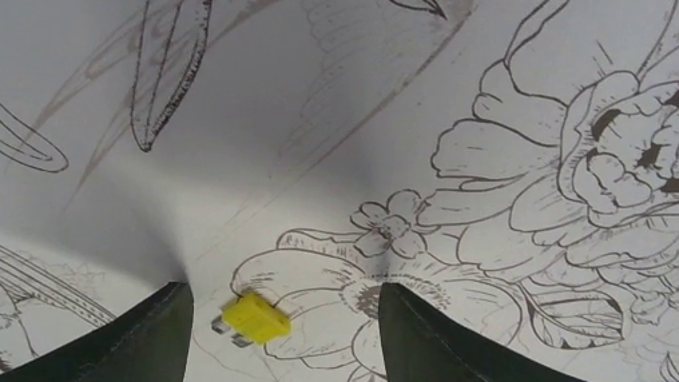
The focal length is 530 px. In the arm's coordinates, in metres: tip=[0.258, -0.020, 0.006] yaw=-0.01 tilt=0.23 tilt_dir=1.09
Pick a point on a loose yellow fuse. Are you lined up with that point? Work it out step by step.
Loose yellow fuse: pixel (255, 318)
Where the gripper would land: (265, 281)
Error right in the image ≈ -0.004 m
Error up in the image ≈ -0.012 m
Image right, in the arm's axes = (cos(yaw), sin(yaw)) = (cos(-0.01), sin(-0.01)) = (1.000, -0.010)
Image up, in the arm's axes = (-sin(yaw), cos(yaw)) = (0.010, 1.000)
Move = error right · image right + error up · image up = -0.004 · (1.000, -0.010) + (-0.012) · (0.010, 1.000) = (-0.004, -0.012) m
Goal = tip + move = (0.258, -0.020) + (-0.004, -0.012) = (0.254, -0.032) m
Length of the move = √((-0.004)² + (-0.012)²) = 0.013 m
Lined up (within 0.02 m)? 0.013 < 0.02, so yes
